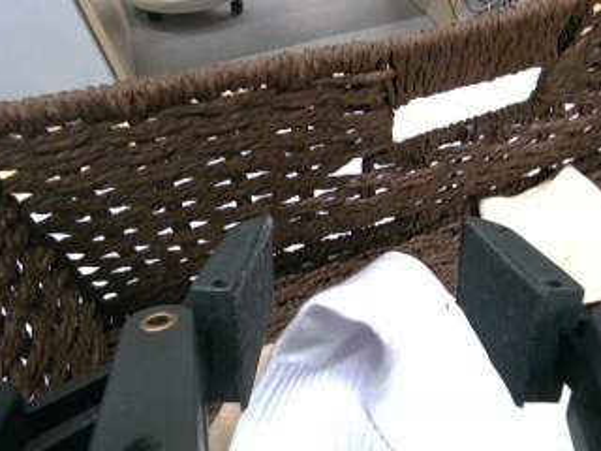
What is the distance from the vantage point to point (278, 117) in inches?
5.93

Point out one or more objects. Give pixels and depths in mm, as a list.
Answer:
- wicker basket (158,141): 142 mm

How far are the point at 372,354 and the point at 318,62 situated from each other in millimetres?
102

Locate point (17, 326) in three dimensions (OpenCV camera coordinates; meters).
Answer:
(-0.083, 0.030, 0.124)

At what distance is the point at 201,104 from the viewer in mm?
138

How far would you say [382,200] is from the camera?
0.631 ft

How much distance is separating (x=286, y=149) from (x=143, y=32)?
5.902 ft

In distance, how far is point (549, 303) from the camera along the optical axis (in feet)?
0.22

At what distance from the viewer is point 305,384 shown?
0.14 m

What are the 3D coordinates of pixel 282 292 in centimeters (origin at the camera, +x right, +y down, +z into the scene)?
(-0.9, 3.3, 20.4)

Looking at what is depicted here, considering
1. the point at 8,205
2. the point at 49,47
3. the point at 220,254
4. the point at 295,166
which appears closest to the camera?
the point at 220,254

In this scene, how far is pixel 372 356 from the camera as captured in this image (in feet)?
0.46

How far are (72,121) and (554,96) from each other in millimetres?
203

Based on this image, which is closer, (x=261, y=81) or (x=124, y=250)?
(x=261, y=81)

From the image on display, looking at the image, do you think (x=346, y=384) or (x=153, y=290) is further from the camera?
(x=153, y=290)

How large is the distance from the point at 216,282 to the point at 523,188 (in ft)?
0.69

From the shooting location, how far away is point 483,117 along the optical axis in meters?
0.19

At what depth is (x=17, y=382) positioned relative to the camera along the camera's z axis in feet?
0.38
